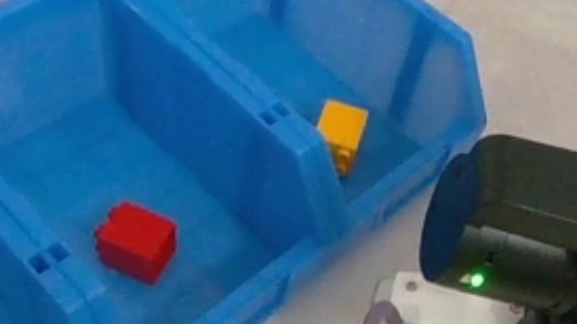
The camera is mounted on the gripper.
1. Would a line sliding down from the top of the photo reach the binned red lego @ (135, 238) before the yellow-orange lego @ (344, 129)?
No.
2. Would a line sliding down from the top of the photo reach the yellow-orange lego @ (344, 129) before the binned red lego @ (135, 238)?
Yes.
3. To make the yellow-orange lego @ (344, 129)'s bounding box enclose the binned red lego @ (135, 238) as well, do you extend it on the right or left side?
Left.
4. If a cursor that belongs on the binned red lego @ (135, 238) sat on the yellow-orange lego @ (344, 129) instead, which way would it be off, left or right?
Right.
